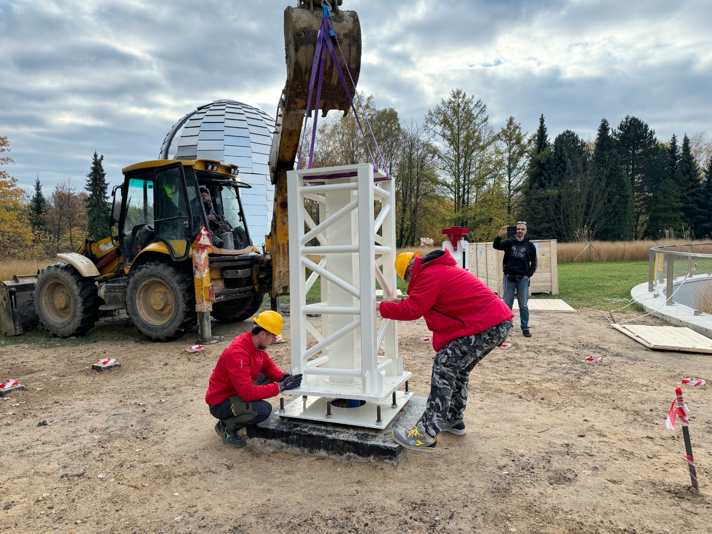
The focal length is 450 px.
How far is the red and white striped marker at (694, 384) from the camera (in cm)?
492.6
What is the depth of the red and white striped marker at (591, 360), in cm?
603.9
